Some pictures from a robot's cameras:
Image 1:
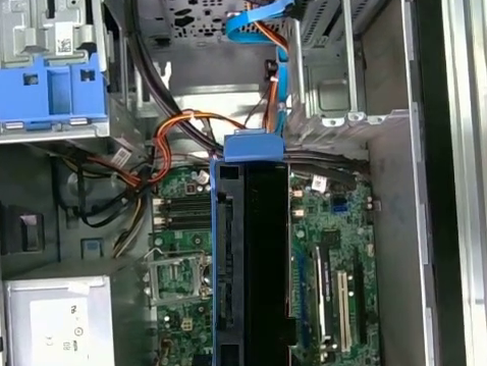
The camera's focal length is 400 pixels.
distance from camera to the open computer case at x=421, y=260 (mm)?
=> 298
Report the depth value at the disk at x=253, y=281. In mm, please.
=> 125
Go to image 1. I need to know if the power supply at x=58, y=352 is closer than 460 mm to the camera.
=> yes
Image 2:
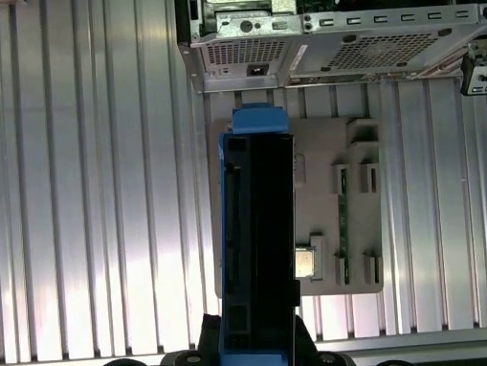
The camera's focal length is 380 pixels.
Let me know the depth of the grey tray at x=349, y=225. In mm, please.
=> 470
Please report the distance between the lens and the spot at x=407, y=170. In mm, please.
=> 480
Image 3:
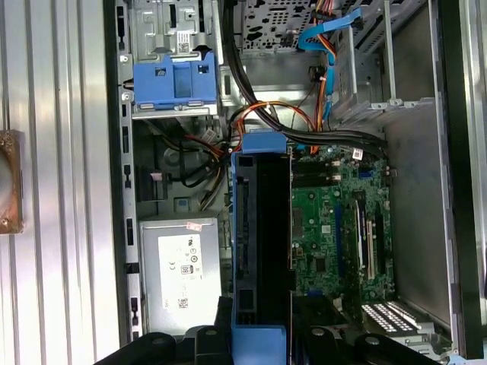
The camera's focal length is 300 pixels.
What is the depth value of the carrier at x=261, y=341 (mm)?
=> 118
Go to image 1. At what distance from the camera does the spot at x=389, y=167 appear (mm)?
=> 407
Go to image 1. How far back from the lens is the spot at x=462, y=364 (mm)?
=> 289
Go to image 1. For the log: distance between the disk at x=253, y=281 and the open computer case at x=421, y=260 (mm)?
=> 217
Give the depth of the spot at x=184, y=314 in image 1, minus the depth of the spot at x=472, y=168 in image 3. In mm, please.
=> 134
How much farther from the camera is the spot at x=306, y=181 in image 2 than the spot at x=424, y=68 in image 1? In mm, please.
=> 166
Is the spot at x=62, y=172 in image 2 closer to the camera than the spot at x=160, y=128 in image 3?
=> no
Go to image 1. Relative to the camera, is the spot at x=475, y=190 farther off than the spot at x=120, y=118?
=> yes
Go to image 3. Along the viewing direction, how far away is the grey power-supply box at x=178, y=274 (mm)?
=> 305
